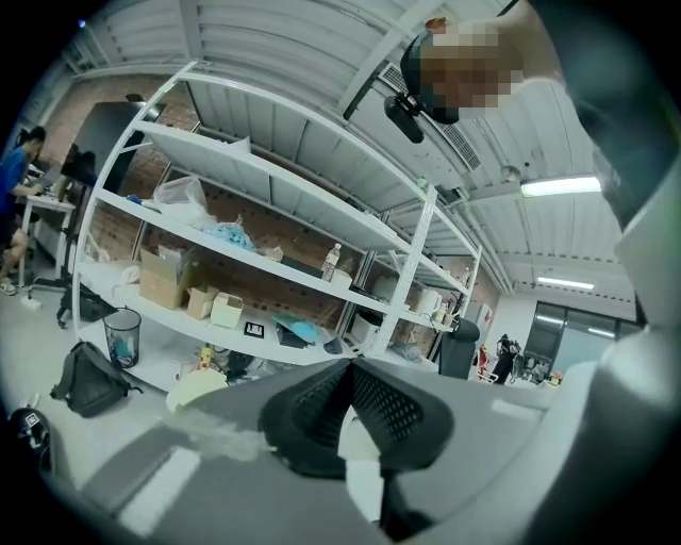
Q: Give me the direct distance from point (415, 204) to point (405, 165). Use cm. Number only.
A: 75.6
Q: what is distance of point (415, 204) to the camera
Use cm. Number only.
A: 112.2
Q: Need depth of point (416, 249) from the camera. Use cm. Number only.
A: 100.0
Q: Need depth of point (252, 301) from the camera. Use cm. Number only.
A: 119.7
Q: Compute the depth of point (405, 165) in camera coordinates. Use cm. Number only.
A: 148.5
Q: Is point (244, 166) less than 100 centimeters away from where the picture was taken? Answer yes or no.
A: yes
